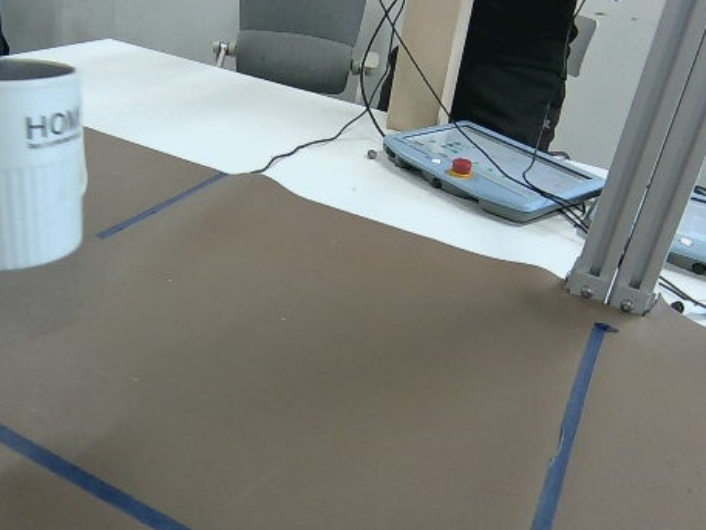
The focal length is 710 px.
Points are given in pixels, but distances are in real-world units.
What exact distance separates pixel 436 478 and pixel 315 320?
0.17m

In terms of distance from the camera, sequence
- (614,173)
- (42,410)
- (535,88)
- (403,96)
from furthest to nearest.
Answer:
(535,88), (403,96), (614,173), (42,410)

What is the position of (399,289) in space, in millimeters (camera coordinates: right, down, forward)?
(38, 20, 594)

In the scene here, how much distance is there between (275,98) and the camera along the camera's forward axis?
1.38 meters

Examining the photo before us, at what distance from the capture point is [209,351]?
48.5cm

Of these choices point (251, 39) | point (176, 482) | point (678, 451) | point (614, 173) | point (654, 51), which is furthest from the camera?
point (251, 39)

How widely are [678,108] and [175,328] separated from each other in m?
0.40

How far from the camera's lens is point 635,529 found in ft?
1.32

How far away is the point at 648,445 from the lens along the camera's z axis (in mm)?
467

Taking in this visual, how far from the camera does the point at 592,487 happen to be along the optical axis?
16.79 inches

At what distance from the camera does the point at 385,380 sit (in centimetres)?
48.5

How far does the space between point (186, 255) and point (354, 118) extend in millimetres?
796

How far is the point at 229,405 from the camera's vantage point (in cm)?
44.0

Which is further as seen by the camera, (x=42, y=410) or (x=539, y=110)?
(x=539, y=110)

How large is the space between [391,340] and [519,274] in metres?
0.17

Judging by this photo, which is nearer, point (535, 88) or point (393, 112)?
point (393, 112)

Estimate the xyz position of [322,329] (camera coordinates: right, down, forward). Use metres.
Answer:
(-0.023, 0.048, 0.528)

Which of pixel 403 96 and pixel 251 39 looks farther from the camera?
pixel 251 39

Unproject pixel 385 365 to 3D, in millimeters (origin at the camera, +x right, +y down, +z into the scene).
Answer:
(22, 70, 501)

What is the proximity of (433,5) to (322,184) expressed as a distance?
1.304 ft

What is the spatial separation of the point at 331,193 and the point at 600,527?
671mm

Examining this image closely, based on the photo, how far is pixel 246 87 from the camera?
4.643ft

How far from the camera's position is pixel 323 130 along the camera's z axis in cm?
124.6
